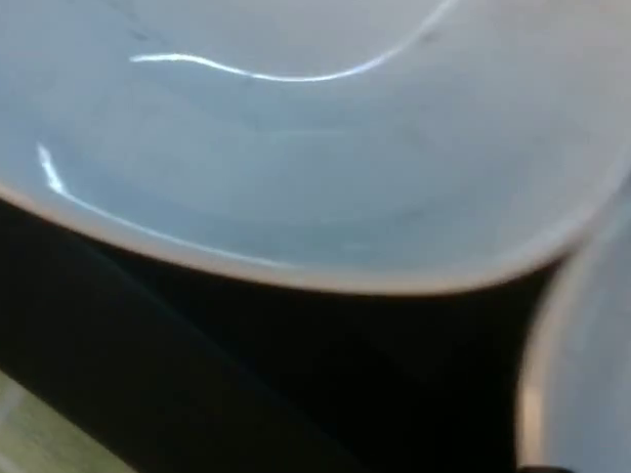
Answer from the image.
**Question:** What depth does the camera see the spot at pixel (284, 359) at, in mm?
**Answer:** Roughly 166 mm

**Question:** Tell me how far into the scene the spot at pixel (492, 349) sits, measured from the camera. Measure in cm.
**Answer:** Roughly 16.8 cm

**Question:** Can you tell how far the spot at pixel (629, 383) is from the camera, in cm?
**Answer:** Roughly 15.8 cm

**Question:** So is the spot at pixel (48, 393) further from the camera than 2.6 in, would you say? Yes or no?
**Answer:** Yes

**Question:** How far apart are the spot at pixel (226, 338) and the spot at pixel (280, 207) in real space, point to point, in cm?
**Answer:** Roughly 3.3 cm

